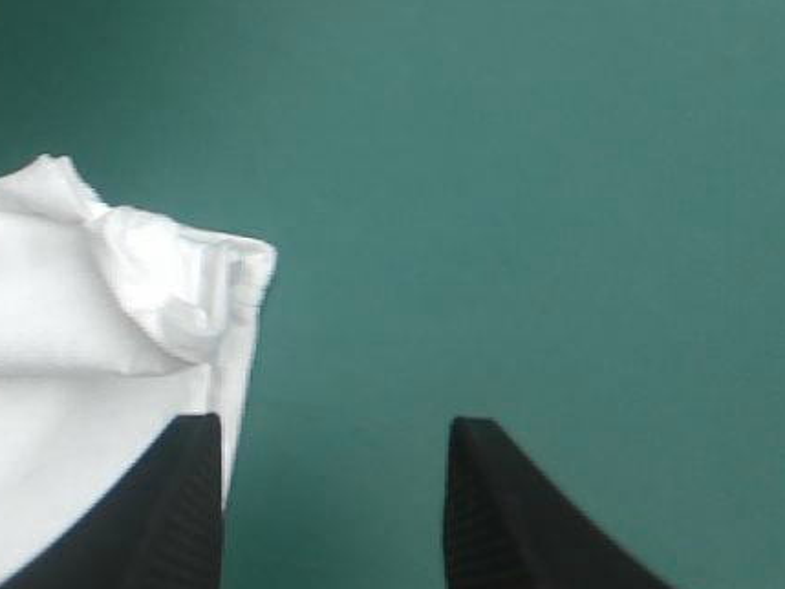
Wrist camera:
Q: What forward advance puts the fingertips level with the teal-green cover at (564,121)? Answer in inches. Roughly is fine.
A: approximately 10 in
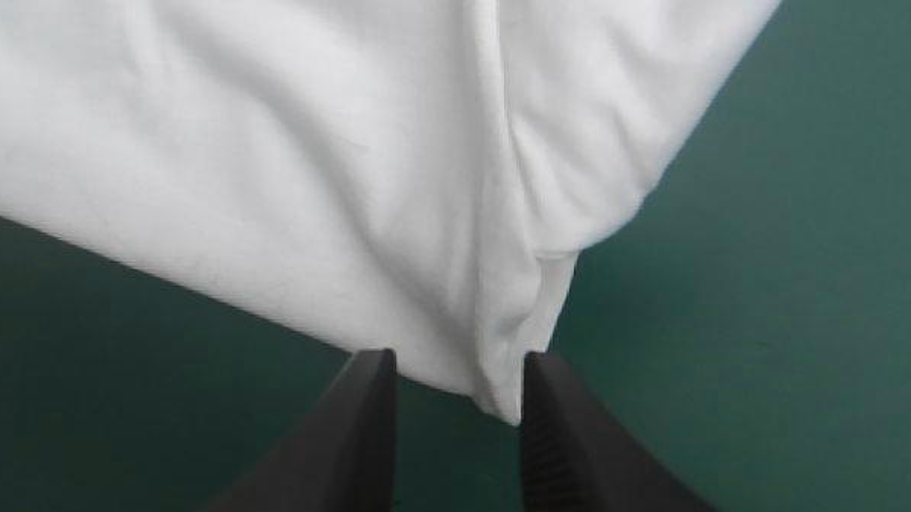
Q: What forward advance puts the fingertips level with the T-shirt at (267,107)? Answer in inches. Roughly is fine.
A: approximately 3 in
